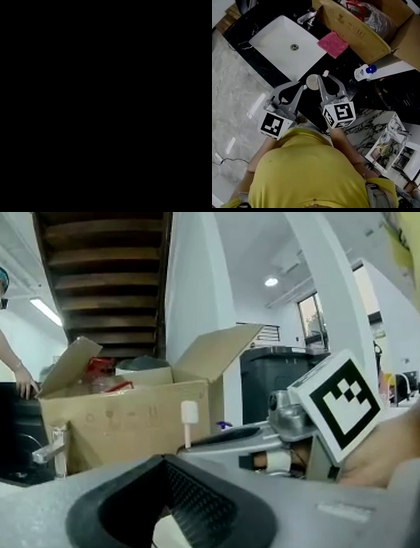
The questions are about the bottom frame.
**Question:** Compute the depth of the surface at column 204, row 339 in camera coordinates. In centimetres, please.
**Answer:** 94.7 cm from the camera.

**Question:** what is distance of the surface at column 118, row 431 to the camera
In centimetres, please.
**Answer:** The surface at column 118, row 431 sits about 42.1 cm away.

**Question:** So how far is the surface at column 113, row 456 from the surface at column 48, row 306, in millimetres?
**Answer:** Roughly 3234 mm in a straight line.

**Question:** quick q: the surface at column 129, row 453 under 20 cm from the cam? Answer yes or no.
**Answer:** No

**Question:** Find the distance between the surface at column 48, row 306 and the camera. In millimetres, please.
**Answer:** 1954 mm from the camera.

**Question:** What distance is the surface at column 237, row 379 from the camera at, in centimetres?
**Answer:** Estimated at 86.2 cm.

